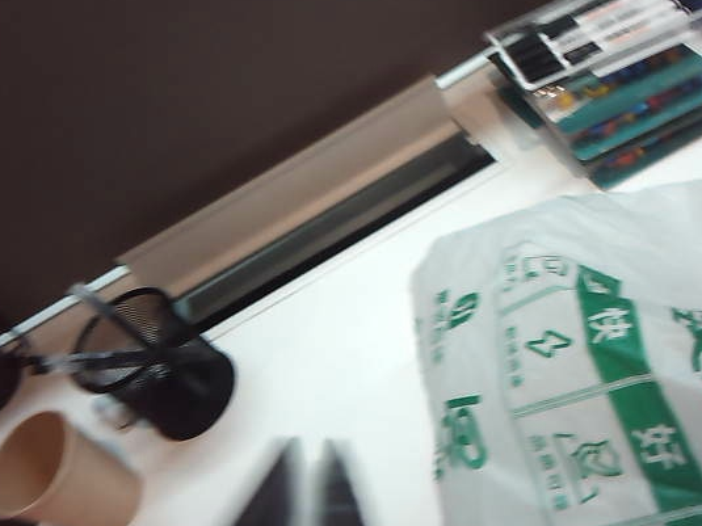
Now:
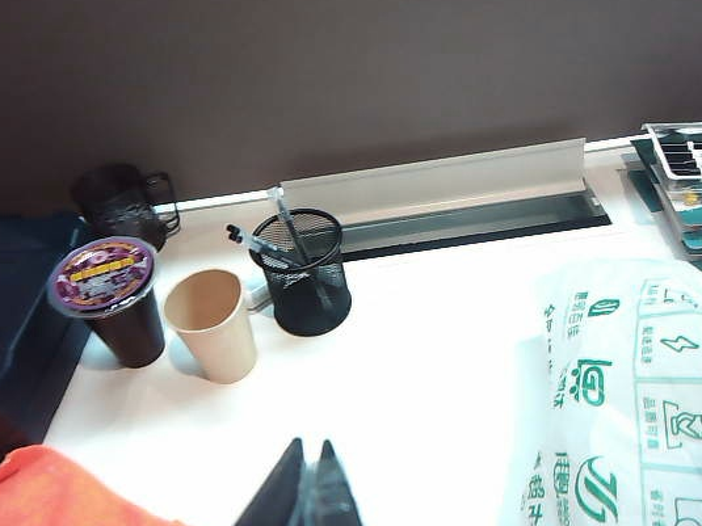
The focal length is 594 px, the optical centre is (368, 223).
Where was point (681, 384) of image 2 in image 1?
[567, 405]
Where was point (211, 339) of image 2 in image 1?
[51, 508]
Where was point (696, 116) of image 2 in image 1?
out of view
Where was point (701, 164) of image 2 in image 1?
[562, 57]
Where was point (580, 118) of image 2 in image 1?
[422, 54]
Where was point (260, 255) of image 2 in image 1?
[86, 374]
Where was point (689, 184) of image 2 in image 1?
[556, 86]
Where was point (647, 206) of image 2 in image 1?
[528, 124]
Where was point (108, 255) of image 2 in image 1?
out of view
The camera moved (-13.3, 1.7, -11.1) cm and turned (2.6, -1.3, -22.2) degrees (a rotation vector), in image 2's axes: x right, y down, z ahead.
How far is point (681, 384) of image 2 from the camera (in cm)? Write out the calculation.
Same point in image 1: (567, 405)
Lens distortion: small
With the camera's turn undone = (567, 405) rotated by (-2.6, 1.3, 22.2) degrees = (494, 502)
Shift in x = 494 - 681 = -187 px
Pixels from centre = 494 - 368 = 126 px
Depth = (focal length · move right - pixels from centre · move ahead) / shift = (594 · (-13.3) - 126 · (-11.1)) / (-187) = (-7900.2 - (-1398.6)) / (-187) = -6501.6 / (-187) = 34.8 cm
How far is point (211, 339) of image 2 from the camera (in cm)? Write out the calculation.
Same point in image 1: (51, 508)
Lens distortion: small
With the camera's turn undone = (51, 508) rotated by (-2.6, 1.3, 22.2) degrees = (-27, 397)
Shift in x = -27 - 211 = -238 px
Pixels from centre = -27 - 368 = -395 px
Depth = (focal length · move right - pixels from centre · move ahead) / shift = (594 · (-13.3) - (-395) · (-11.1)) / (-238) = (-7900.2 - 4384.5) / (-238) = -12284.7 / (-238) = 51.6 cm
